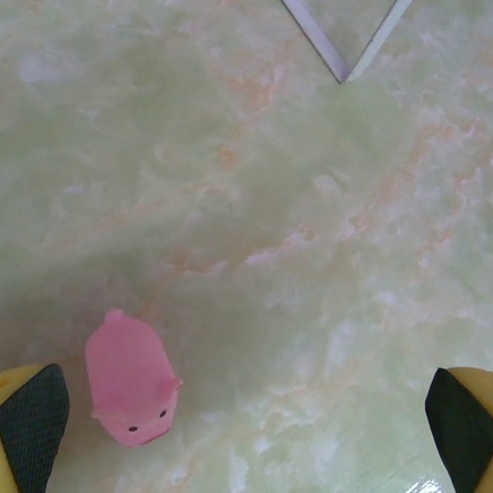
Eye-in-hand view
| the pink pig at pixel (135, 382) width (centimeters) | 3 |
